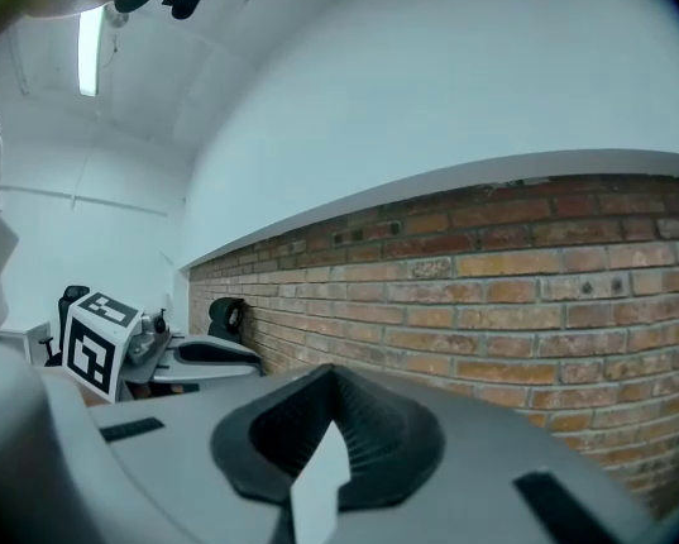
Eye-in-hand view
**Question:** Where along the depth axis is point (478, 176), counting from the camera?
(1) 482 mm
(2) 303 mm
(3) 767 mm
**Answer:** (2)

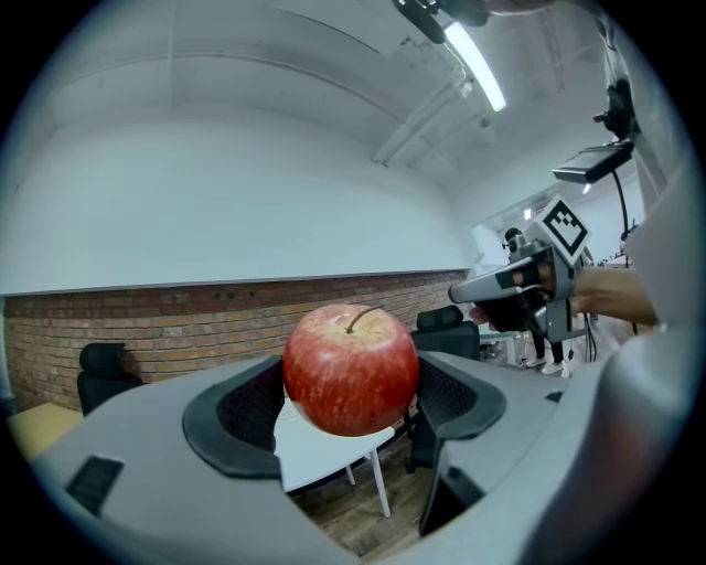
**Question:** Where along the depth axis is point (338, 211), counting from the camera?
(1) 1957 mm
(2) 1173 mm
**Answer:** (2)

